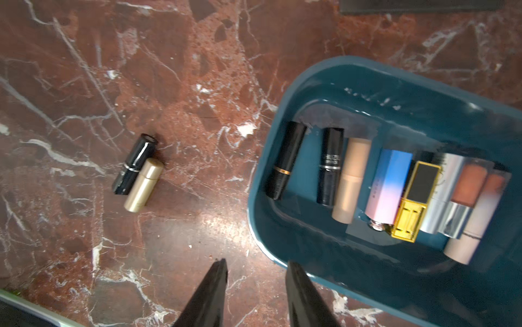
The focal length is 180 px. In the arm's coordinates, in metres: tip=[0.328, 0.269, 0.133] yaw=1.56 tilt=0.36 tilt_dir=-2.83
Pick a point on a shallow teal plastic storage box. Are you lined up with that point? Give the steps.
Shallow teal plastic storage box: pixel (399, 276)
Where the gripper would land: (267, 199)
Offset right in the picture ≈ 0.143 m
Offset up in the picture ≈ -0.072 m
Picture right, in the arm's axes = (cos(yaw), sin(yaw)) = (cos(1.56), sin(1.56)) = (0.011, 1.000)
Picture up, in the arm's axes = (-sin(yaw), cos(yaw)) = (-1.000, 0.011)
Move = offset right × picture right + offset up × picture up = 0.143 × (0.011, 1.000) + (-0.072) × (-1.000, 0.011) = (0.074, 0.142) m
Goal = tip + move = (0.328, 0.269) + (0.074, 0.142) = (0.402, 0.411) m
Length of the move = √(0.074² + 0.142²) = 0.160 m
Lined up (within 0.02 m)? 0.160 ≥ 0.02, so no
